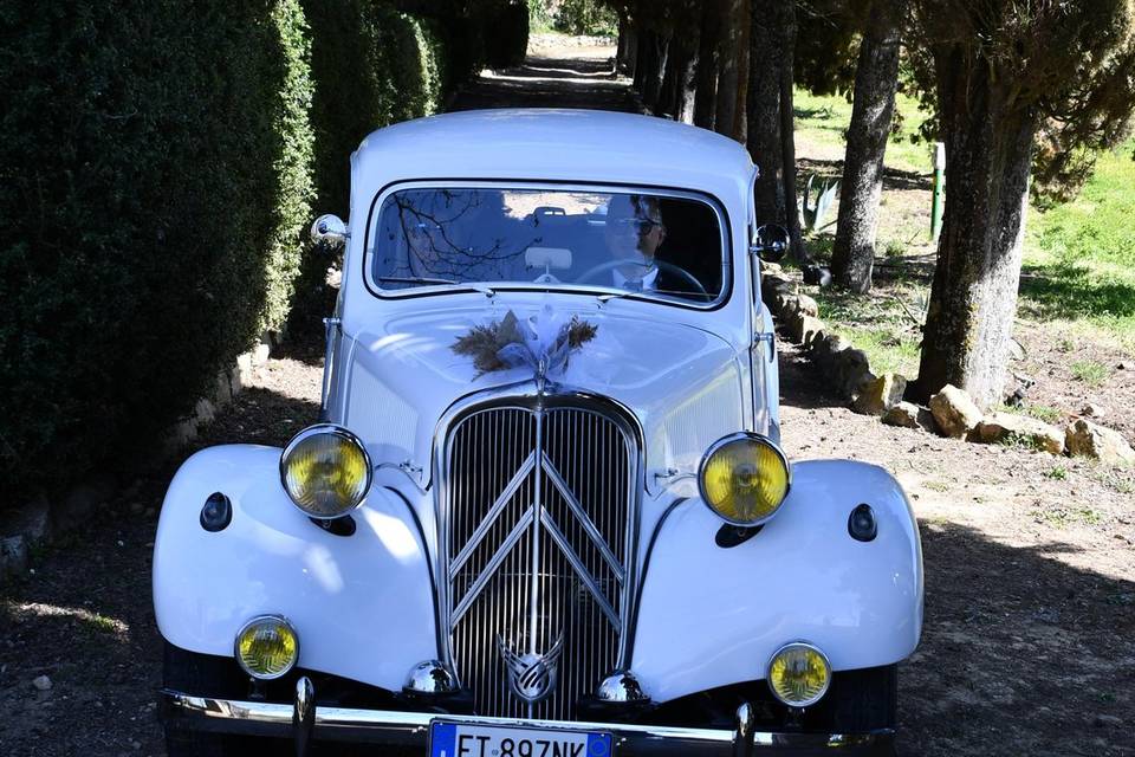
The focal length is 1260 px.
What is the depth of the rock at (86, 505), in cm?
620.7
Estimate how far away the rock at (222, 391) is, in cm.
871.1
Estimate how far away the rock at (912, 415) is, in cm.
877.3
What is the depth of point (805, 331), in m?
11.547
